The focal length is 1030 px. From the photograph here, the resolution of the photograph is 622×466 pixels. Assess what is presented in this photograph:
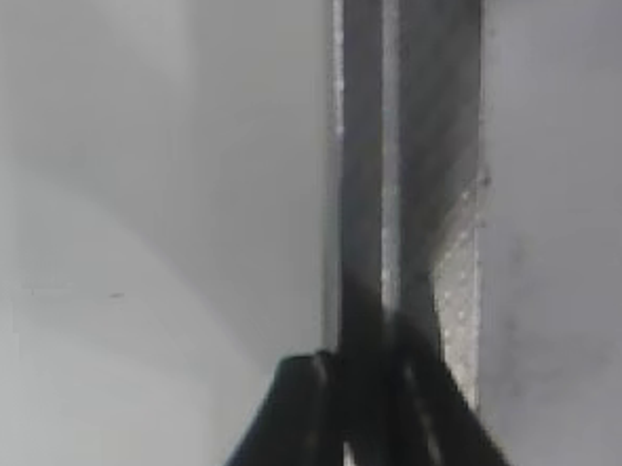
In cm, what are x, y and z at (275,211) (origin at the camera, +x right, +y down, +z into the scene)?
(-0.4, -0.2, 12.1)

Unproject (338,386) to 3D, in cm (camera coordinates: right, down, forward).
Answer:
(0.3, 1.6, 11.1)

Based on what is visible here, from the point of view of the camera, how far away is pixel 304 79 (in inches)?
4.54

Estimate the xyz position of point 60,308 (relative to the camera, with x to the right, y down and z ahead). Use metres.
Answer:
(-0.030, 0.009, 0.126)

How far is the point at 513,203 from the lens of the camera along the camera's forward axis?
121mm

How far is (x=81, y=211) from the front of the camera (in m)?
0.121

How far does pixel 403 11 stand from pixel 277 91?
17 mm

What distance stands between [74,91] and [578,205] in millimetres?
59

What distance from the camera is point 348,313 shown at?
0.405 feet

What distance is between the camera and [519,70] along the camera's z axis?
11.5 centimetres

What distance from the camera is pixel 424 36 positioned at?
0.369 feet

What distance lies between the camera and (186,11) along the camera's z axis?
0.112 metres

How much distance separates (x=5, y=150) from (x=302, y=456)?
0.051 m

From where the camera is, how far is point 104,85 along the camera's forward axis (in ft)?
0.378

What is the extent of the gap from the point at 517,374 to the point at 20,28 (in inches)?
2.82

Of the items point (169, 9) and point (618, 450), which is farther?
point (618, 450)

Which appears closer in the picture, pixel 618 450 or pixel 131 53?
pixel 131 53

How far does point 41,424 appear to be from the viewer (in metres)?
0.132

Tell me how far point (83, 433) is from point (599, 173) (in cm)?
7.1

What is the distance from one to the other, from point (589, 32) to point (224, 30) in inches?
1.59
